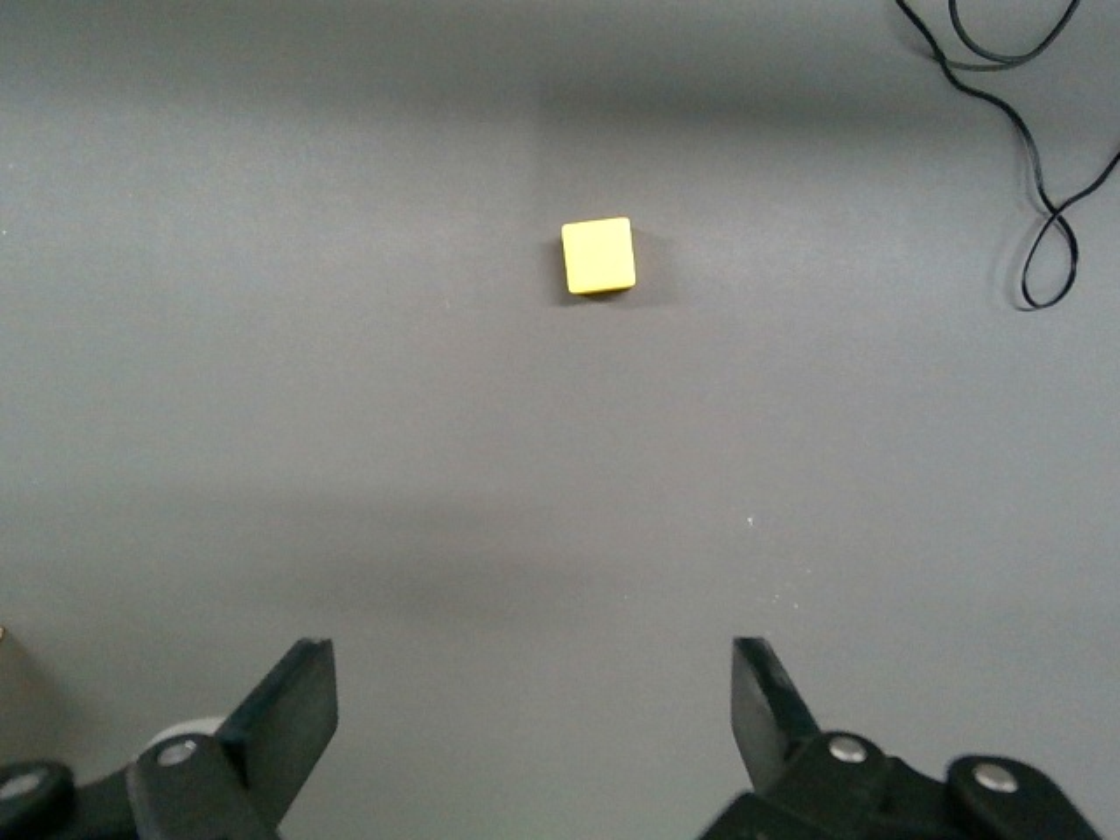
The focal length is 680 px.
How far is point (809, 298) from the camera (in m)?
0.539
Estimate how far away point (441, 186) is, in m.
0.548
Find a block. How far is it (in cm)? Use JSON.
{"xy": [599, 256], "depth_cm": 49.5}
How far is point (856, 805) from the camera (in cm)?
9.2
